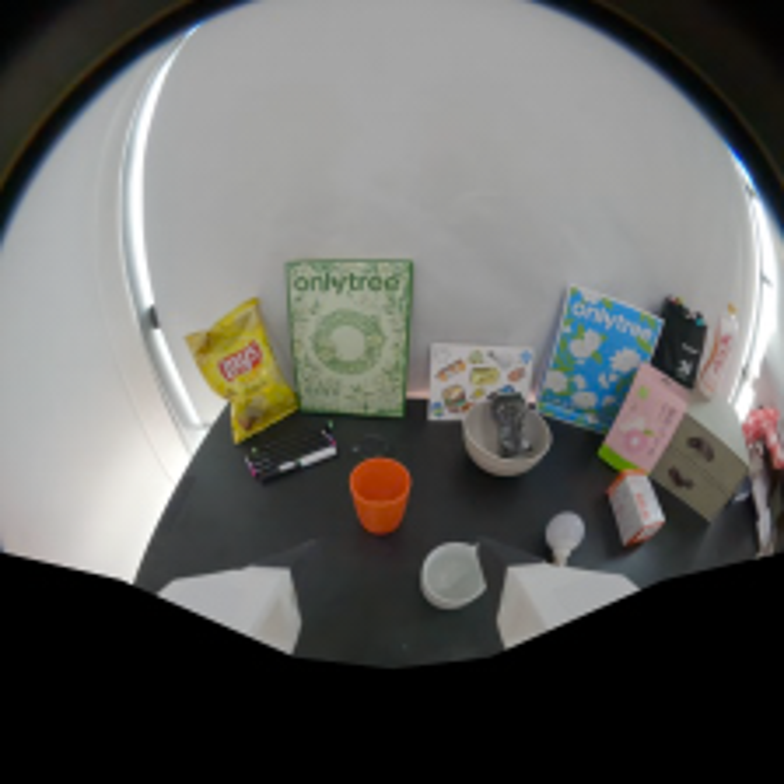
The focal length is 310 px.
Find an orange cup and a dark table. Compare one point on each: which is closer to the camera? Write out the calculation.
Orange cup: pixel (379, 495), depth ≈ 41.4 cm
Dark table: pixel (211, 526), depth ≈ 36.9 cm
Comparison: 36.9 < 41.4
Answer: dark table
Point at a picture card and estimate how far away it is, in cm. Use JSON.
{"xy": [477, 379], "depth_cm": 56.3}
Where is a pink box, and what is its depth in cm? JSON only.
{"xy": [645, 421], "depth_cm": 40.8}
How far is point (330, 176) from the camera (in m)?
0.375
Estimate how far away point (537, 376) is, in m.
0.600
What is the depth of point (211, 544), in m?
0.344
